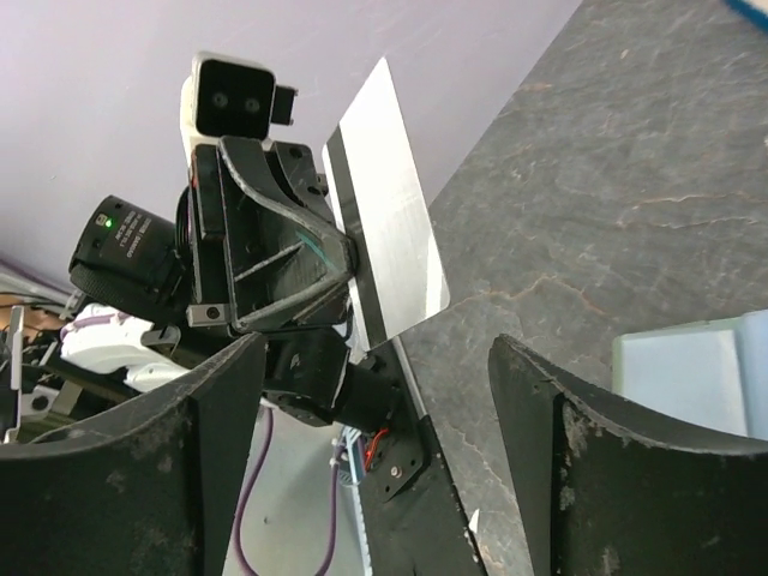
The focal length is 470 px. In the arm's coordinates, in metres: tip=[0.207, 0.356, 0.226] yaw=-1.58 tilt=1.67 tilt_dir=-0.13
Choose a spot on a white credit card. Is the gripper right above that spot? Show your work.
White credit card: at (399, 288)
Going straight down, the gripper lands at: (699, 514)
Offset right in the image ≈ 0.015 m, after correcting for the viewing angle (in raw pixels, the point is left of the landing spot)
Offset up in the image ≈ 0.011 m
Image right, in the arm's axes = (cos(yaw), sin(yaw)) = (cos(-1.58), sin(-1.58)) = (-0.009, -1.000)
Image up, in the arm's axes = (-sin(yaw), cos(yaw)) = (1.000, -0.009)
Move = offset right × image right + offset up × image up = 0.015 × (-0.009, -1.000) + 0.011 × (1.000, -0.009) = (0.011, -0.015) m
New position = tip + move = (0.207, 0.356) + (0.011, -0.015) = (0.218, 0.341) m
Distance to move = √(0.011² + (-0.015)²) = 0.019 m
Lined up (within 0.02 m)? 0.019 < 0.02, so yes
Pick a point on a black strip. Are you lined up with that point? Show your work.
Black strip: at (340, 165)
Going straight down, the gripper lands at: (699, 514)
Offset right in the image ≈ 0.013 m, after correcting for the viewing angle (in raw pixels, the point is left of the landing spot)
Offset up in the image ≈ 0.066 m
Image right, in the arm's axes = (cos(yaw), sin(yaw)) = (cos(-1.58), sin(-1.58)) = (-0.009, -1.000)
Image up, in the arm's axes = (-sin(yaw), cos(yaw)) = (1.000, -0.009)
Move = offset right × image right + offset up × image up = 0.013 × (-0.009, -1.000) + 0.066 × (1.000, -0.009) = (0.066, -0.014) m
New position = tip + move = (0.207, 0.356) + (0.066, -0.014) = (0.273, 0.342) m
Distance to move = √(0.066² + (-0.014)²) = 0.067 m
Lined up (within 0.02 m)? 0.067 ≥ 0.02, so no
